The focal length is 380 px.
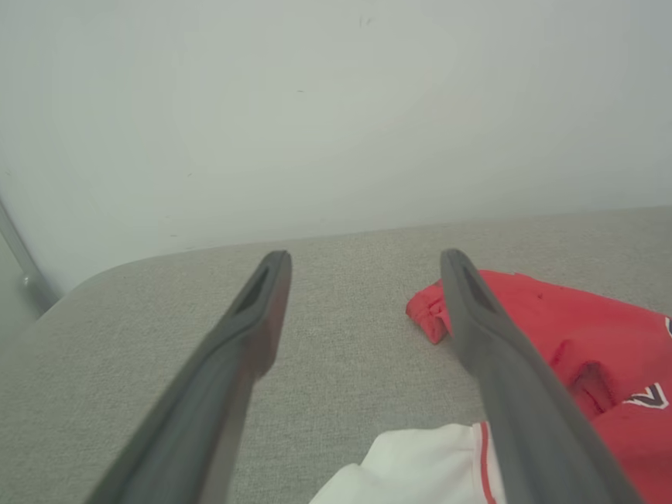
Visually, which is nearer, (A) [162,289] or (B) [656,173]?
(A) [162,289]

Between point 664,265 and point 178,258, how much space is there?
54.4cm

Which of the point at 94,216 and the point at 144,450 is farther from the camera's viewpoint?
the point at 94,216

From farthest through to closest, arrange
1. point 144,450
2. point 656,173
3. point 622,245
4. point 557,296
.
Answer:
point 656,173 → point 622,245 → point 557,296 → point 144,450

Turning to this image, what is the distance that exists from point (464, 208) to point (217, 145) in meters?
0.438

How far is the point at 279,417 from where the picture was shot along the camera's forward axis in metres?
0.258

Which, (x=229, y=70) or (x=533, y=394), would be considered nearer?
(x=533, y=394)

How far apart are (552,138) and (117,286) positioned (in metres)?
0.676

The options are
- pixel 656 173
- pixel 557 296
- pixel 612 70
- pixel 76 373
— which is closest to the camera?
pixel 557 296

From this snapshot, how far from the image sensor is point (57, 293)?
0.801 metres

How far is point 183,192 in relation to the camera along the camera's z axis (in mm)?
679

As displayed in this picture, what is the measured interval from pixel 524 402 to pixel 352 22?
597 mm

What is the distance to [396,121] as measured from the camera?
602 millimetres

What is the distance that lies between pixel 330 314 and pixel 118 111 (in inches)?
19.87

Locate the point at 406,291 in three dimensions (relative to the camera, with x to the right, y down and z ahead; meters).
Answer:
(0.066, 0.037, 0.354)

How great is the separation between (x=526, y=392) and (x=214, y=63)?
63.0 centimetres

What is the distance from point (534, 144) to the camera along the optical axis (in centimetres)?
61.1

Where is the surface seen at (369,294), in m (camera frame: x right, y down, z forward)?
(0.032, 0.040, 0.358)

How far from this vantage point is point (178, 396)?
2.70 inches

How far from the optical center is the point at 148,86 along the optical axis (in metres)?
0.590

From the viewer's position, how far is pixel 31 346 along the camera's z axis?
0.385 metres

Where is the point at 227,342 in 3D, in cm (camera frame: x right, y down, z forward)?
(-2.1, 1.8, 7.8)

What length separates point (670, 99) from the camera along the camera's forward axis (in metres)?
0.568
